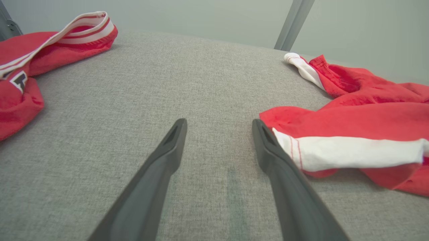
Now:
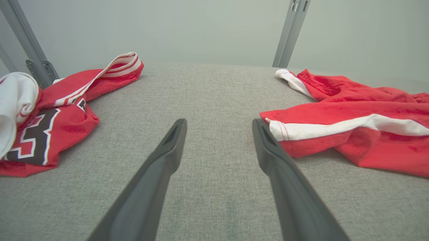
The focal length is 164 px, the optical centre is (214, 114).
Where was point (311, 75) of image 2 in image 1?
[327, 63]
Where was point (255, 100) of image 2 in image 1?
[259, 90]
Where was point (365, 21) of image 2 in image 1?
[379, 9]
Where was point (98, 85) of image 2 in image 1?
[51, 54]
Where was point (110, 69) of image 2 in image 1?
[70, 32]
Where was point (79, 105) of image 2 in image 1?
[14, 81]
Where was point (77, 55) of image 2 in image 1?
[48, 16]
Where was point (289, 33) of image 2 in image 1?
[297, 12]
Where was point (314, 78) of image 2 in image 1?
[330, 67]
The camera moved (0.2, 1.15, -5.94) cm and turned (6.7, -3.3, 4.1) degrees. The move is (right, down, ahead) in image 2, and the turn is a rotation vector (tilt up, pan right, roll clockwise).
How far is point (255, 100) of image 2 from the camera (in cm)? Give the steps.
Match in image 1: (259, 90)
Lens distortion: small
Without the rotation = (259, 90) rotated by (-6.7, 3.3, -4.1) degrees = (268, 106)
Shift in x = 268 − 255 = 13 px
Pixels from centre = 268 − 214 = 54 px
Depth = (focal length × move right − pixels from centre × move ahead) ÷ shift = (164 × 0.2 − 54 × (-5.94)) ÷ 13 = (32.8 − (-320.76)) ÷ 13 = 353.56 ÷ 13 = 27.2 cm
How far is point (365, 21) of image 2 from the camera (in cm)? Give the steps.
Match in image 1: (379, 9)
Lens distortion: too large to triangulate
Depth ≈ 60.7 cm
